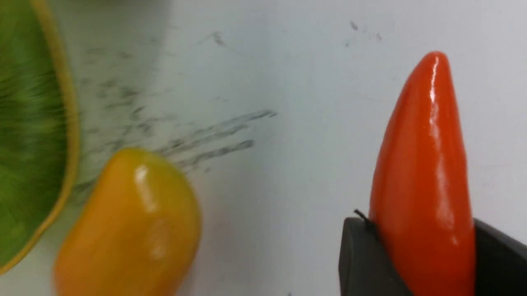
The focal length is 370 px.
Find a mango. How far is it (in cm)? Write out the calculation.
Position in the image: (131, 225)
Opposite edges: (83, 212), (188, 269)
Size in the image = √((188 − 83)² + (269 − 212)²) = 119 px
Physical size ≈ 5.9 cm
Distance = focal length × physical size ÷ size in the image = 370 × 5.9 ÷ 119 = 18.3 cm
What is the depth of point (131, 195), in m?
0.174
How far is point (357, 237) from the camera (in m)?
0.103
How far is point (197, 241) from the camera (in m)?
0.195
